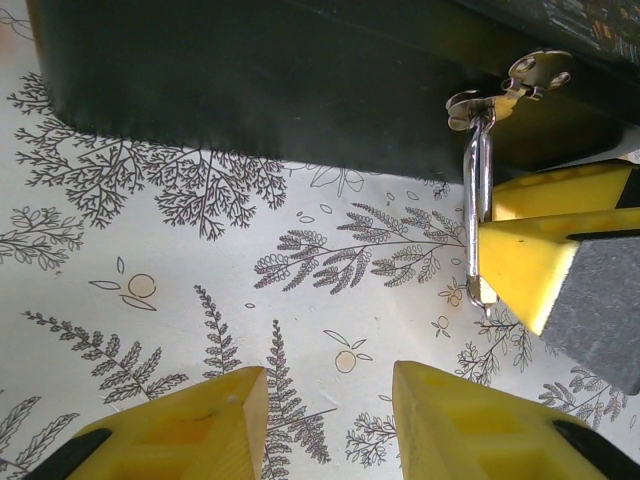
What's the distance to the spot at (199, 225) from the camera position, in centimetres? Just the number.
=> 12.8
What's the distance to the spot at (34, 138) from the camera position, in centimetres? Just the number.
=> 11.1
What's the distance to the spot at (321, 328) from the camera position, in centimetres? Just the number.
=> 14.0
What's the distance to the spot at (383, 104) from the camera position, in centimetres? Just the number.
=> 12.1
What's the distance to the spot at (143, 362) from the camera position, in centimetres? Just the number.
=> 11.0
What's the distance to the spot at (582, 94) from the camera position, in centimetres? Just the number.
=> 11.9
